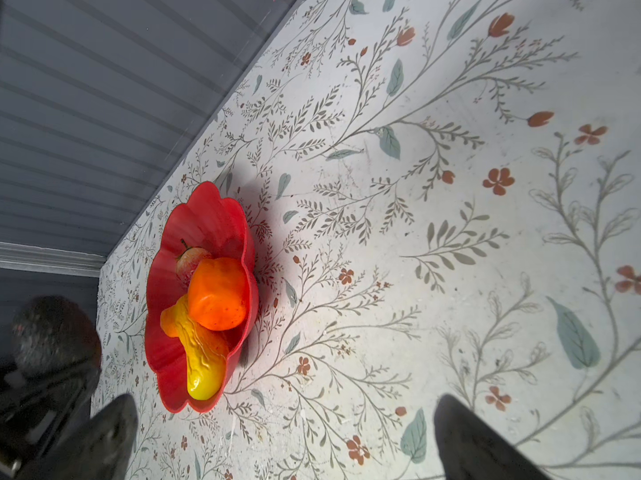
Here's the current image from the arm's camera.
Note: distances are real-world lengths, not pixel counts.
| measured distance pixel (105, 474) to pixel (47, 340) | 18 cm |
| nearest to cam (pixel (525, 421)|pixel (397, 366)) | pixel (525, 421) |
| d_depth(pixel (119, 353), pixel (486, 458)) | 51 cm |
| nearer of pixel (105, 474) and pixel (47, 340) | pixel (105, 474) |
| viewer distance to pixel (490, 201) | 21 cm |
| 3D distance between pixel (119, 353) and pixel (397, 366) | 61 cm |
